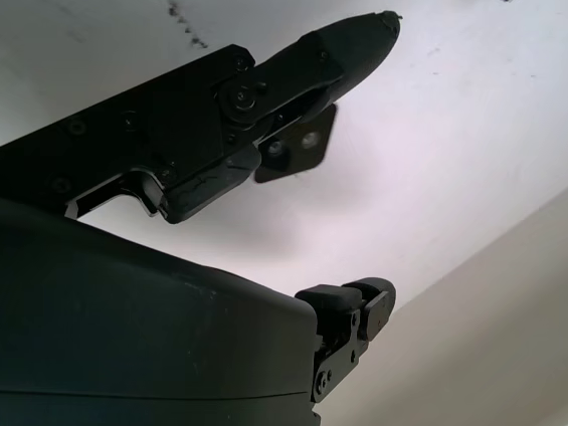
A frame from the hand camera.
<question>For the point at (267, 184) and the point at (242, 112), how much farther from the camera is the first?</question>
<answer>~14.3 centimeters.</answer>
<question>i need the depth for the point at (389, 195)</question>
<answer>~31.7 centimeters.</answer>
<question>Tell me which of the point at (307, 235) and the point at (291, 197) sits nearer to the lens.</question>
<answer>The point at (291, 197).</answer>
<question>How much distance separates the camera from the point at (425, 195)?</question>
<answer>~35.3 centimeters.</answer>
<question>What depth does the camera see the point at (221, 255) at?</question>
<answer>~26.1 centimeters.</answer>
<question>how far apart the point at (307, 235) and the point at (291, 197)</question>
<answer>~5.6 centimeters.</answer>
